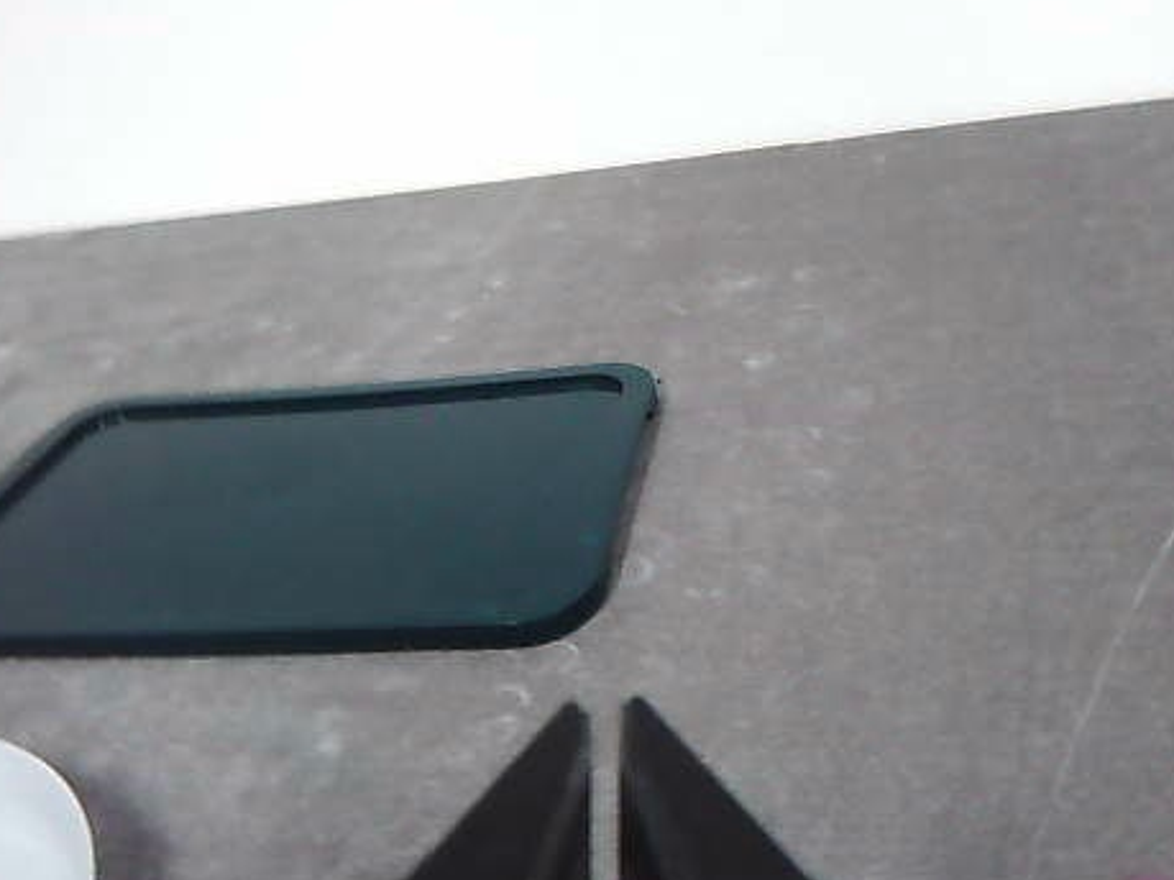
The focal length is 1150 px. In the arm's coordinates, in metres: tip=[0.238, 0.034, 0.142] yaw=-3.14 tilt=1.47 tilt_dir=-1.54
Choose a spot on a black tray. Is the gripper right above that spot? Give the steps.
Black tray: at (269, 518)
Where the gripper would land: below the image
Error right in the image ≈ -0.148 m
Error up in the image ≈ 0.268 m
Image right, in the arm's axes = (cos(yaw), sin(yaw)) = (cos(-3.14), sin(-3.14)) = (-1.000, -0.002)
Image up, in the arm's axes = (-sin(yaw), cos(yaw)) = (0.002, -1.000)
Move = error right × image right + error up × image up = -0.148 × (-1.000, -0.002) + 0.268 × (0.002, -1.000) = (0.149, -0.268) m
Goal = tip + move = (0.238, 0.034) + (0.149, -0.268) = (0.387, -0.234) m
Distance to move = √(0.149² + (-0.268)²) = 0.307 m
Lined up (within 0.02 m)? 0.307 ≥ 0.02, so no
